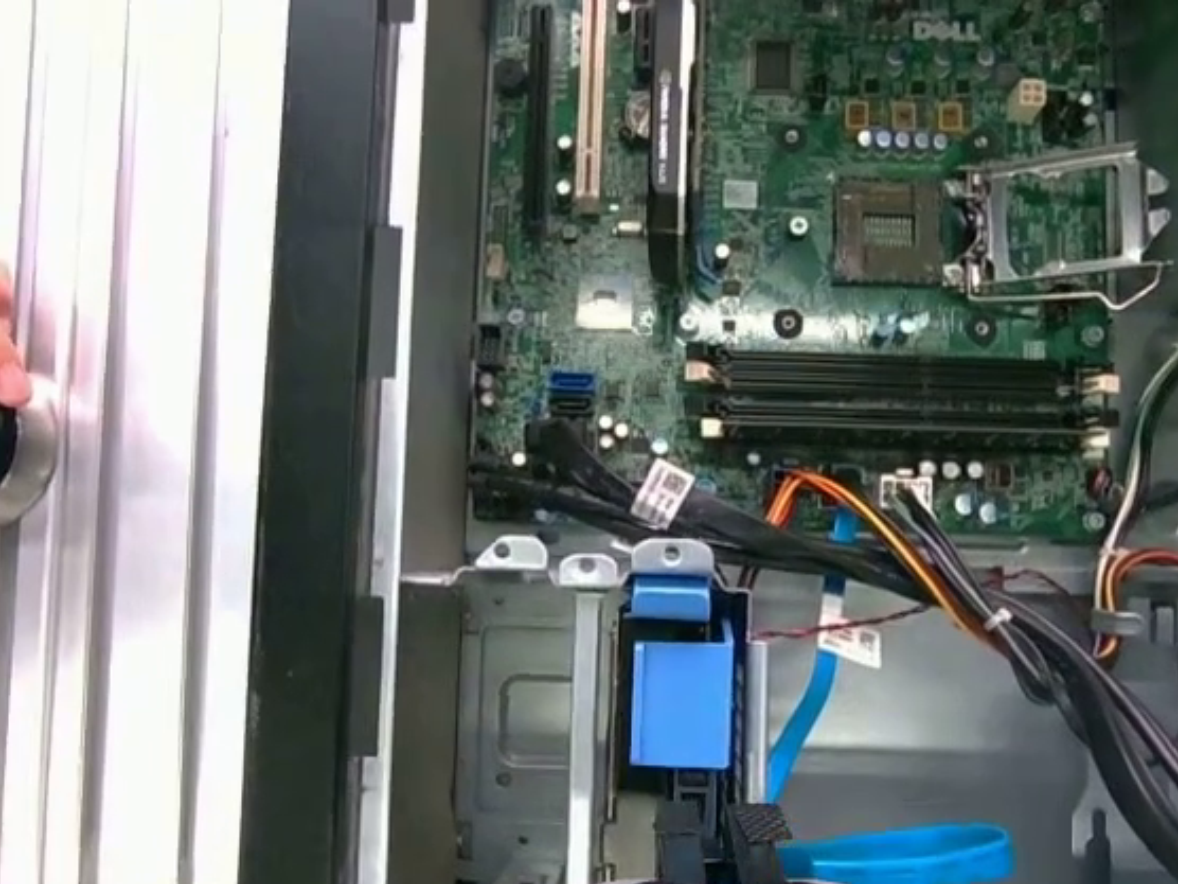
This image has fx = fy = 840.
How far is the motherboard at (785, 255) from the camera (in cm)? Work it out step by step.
Actual span ≈ 23.3 cm
Edges: (484, 240), (1104, 272)
Apparent span = √((1104 − 484)² + (272 − 240)²) = 621 px
Distance = focal length × actual span ÷ apparent span = 840 × 23.3 ÷ 621 = 31.5 cm
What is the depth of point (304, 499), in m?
0.164
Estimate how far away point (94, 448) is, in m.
0.345
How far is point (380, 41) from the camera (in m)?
0.172
